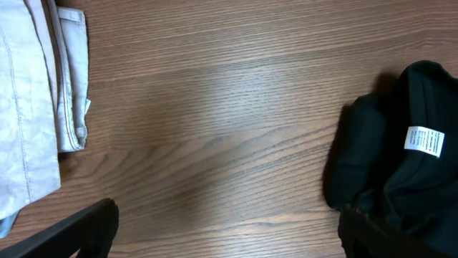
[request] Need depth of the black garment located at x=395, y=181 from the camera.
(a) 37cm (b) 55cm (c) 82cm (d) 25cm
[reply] d
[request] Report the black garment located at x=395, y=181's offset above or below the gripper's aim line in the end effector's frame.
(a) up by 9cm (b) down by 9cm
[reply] b
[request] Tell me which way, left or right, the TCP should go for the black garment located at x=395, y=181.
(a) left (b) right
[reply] b
